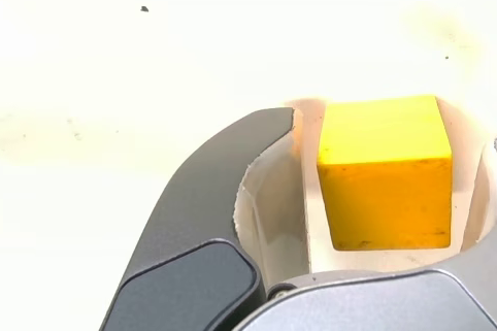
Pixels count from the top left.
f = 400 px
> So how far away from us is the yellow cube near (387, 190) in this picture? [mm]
118 millimeters
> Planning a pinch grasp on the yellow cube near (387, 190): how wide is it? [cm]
3.8 centimeters
